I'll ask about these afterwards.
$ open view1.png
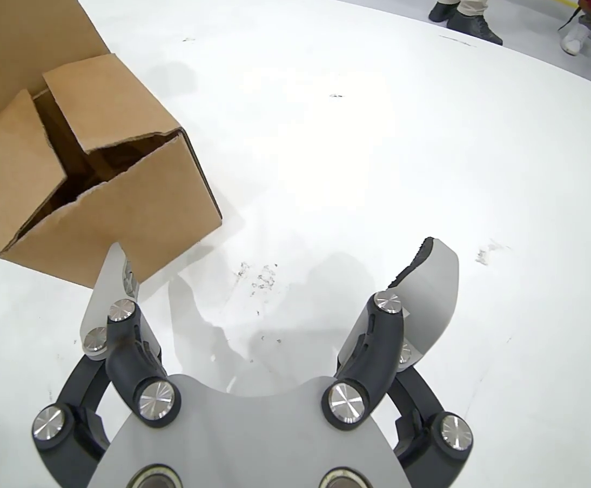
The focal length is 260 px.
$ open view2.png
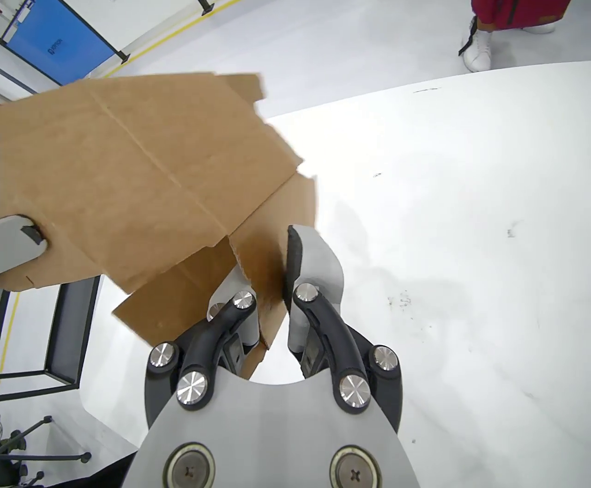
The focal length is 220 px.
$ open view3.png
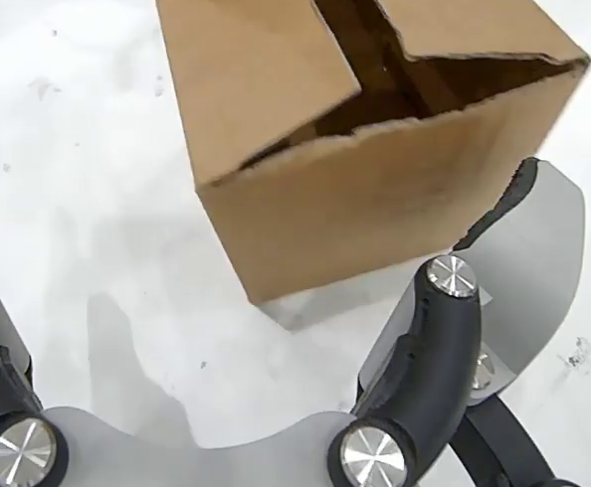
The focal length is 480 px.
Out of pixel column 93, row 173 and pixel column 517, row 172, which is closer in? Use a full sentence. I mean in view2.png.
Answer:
Comparing how far pixel column 93, row 173 and pixel column 517, row 172 are from the camera, the nearer is pixel column 93, row 173.
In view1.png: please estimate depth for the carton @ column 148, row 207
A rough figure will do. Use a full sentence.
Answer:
The carton @ column 148, row 207 is at a depth of 0.11 m.
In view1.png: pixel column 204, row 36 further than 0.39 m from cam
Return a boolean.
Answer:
False
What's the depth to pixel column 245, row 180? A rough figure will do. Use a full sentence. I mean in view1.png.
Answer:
From the lens, pixel column 245, row 180 is about 0.18 m away.
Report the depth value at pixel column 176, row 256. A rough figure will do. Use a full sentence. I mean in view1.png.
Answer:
From where the picture was taken, pixel column 176, row 256 is about 0.16 m away.
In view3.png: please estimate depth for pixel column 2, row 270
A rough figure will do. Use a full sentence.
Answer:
The distance from the camera to pixel column 2, row 270 is 0.18 m.
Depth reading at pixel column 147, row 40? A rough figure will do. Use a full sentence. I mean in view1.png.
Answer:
In camera coordinates, pixel column 147, row 40 has a depth of 0.24 m.
